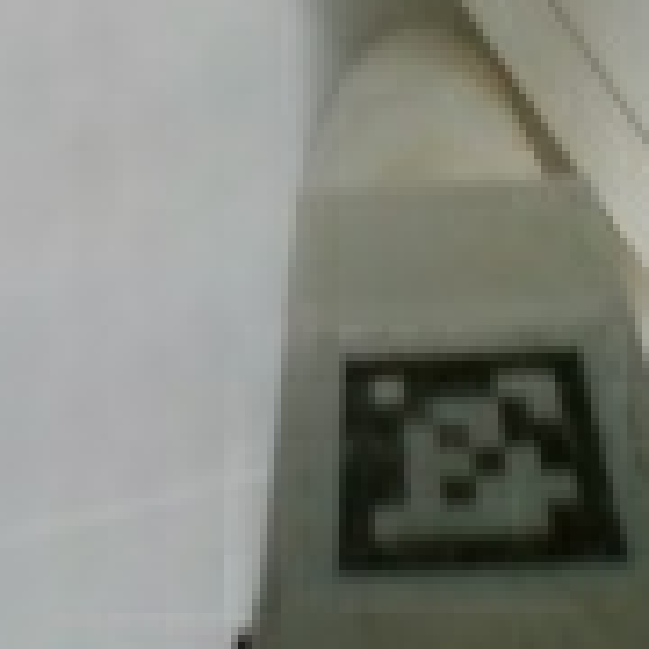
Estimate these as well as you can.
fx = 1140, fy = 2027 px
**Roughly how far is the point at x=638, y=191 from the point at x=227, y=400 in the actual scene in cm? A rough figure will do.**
6 centimetres

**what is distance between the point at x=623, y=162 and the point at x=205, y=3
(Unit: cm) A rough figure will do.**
6 centimetres

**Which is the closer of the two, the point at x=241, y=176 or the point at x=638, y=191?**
The point at x=638, y=191

